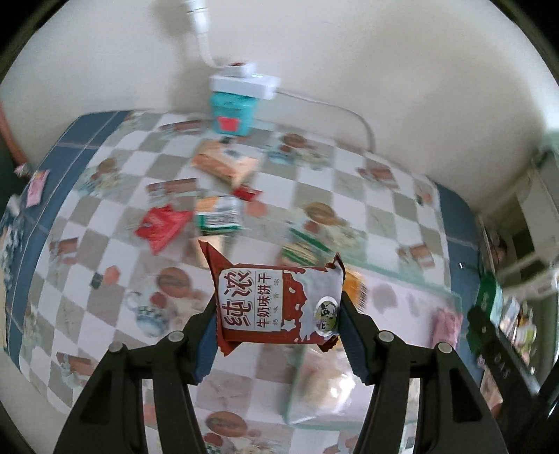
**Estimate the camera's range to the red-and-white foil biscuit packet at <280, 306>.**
It's about 9.7 cm away.

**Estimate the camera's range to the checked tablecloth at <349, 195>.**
It's about 36.5 cm away.

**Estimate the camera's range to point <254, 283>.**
It's about 9.9 cm away.

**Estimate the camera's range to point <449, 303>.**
It's about 29.8 cm away.

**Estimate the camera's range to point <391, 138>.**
It's about 39.1 cm away.

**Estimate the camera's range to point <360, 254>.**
It's about 31.7 cm away.

